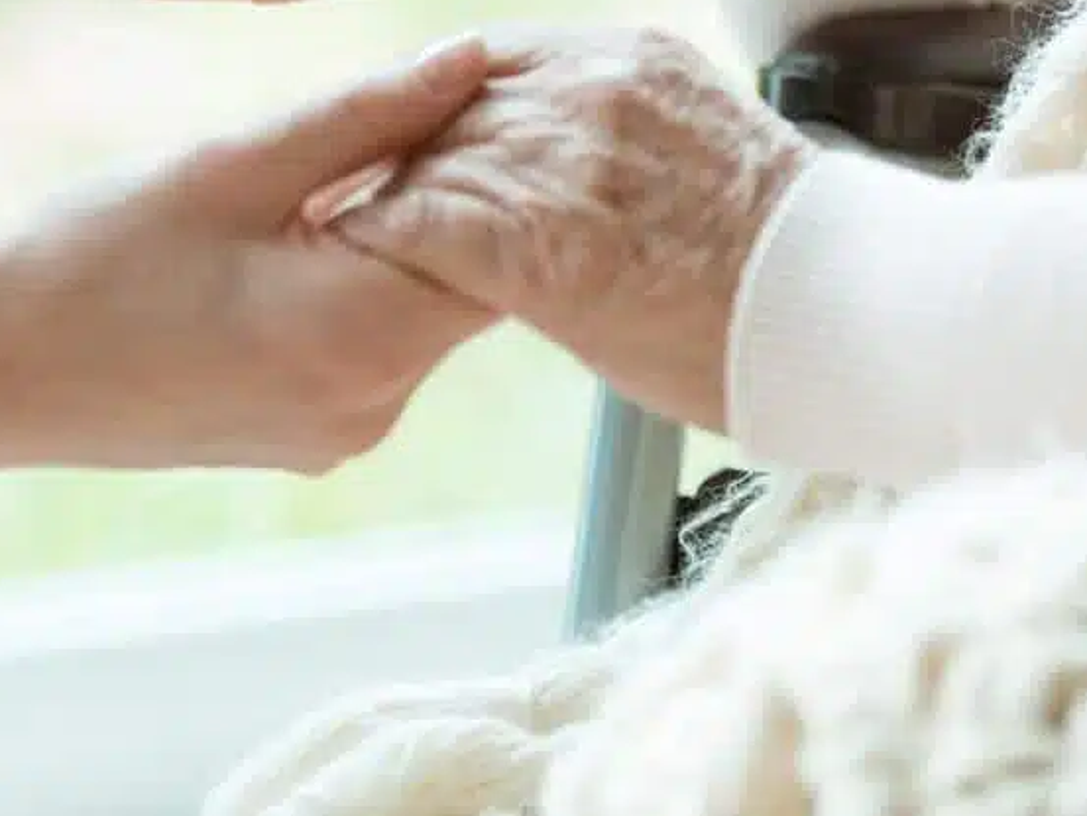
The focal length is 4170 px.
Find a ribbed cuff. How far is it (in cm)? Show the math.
Position in the image: (854, 323)
Edges: (822, 470), (885, 166)
Size in the image = √((885 − 822)² + (470 − 166)²) = 310 px
True size ≈ 8.0 cm
Depth = focal length × true size ÷ size in the image = 4170 × 8.0 ÷ 310 = 107.6 cm
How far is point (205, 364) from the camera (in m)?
1.133
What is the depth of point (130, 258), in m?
1.141
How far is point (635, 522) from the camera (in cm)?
121.8
